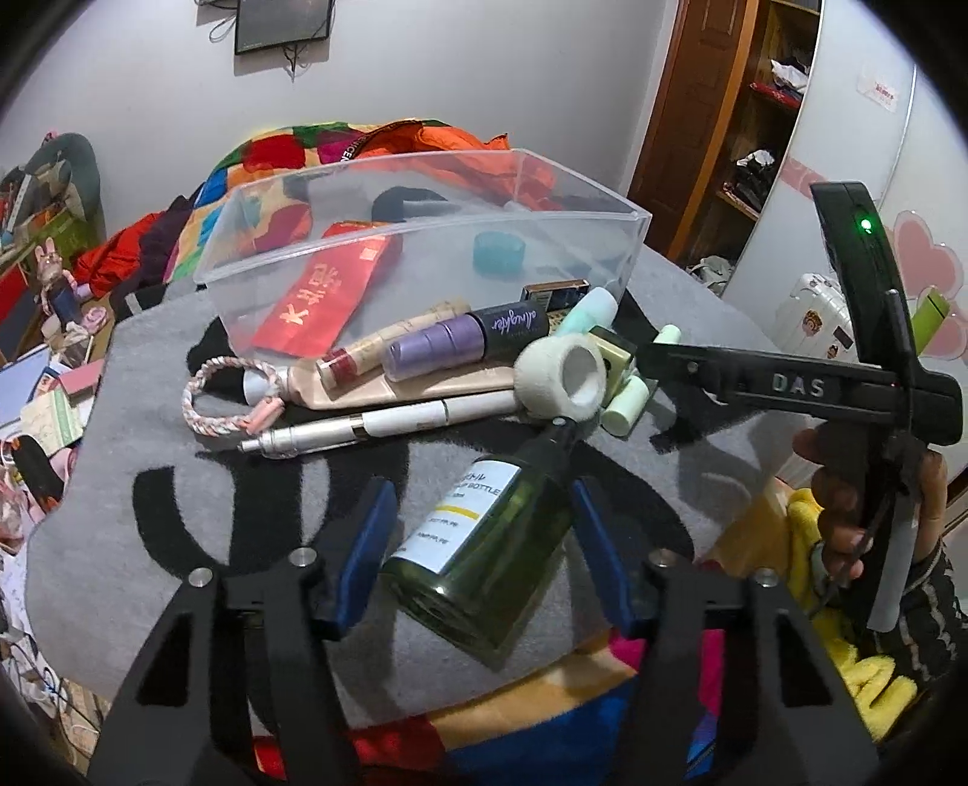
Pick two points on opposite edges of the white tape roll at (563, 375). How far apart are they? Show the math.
Actual span ≈ 4.2 cm
Edges: (513, 377), (605, 377)
Apparent span = 605 − 513 = 92 px
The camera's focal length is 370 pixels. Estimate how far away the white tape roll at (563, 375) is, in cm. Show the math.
Distance from the camera = focal length × actual span / apparent span = 370 × 4.2 / 92 = 16.9 cm
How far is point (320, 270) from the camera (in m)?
0.147
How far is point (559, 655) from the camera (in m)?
0.109
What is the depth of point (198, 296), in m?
0.215
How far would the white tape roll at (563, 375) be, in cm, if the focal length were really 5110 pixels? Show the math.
Distance from the camera = focal length × actual span / apparent span = 5110 × 4.2 / 92 = 233.3 cm
